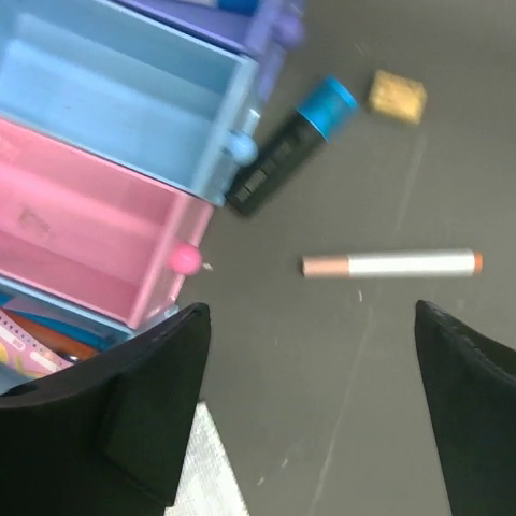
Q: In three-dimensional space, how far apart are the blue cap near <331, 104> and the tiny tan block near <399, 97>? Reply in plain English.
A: They're about 5 cm apart.
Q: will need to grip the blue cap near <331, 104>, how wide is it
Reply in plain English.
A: Approximately 3 cm.
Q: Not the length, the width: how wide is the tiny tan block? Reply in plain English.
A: About 4 cm.
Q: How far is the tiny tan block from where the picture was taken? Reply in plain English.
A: Its depth is about 28 cm.
